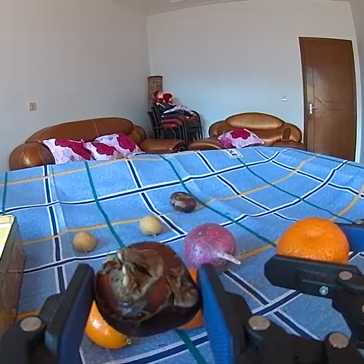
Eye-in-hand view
[INFO] which nearer the blue checked cloth seen at (266, 181) or the dark brown fruit seen at (146, 290): the dark brown fruit
[INFO] the dark brown fruit seen at (146, 290) measured width: 4.0 cm
[INFO] Distance (the blue checked cloth seen at (266, 181), the dark brown fruit seen at (146, 290)): 46.2 cm
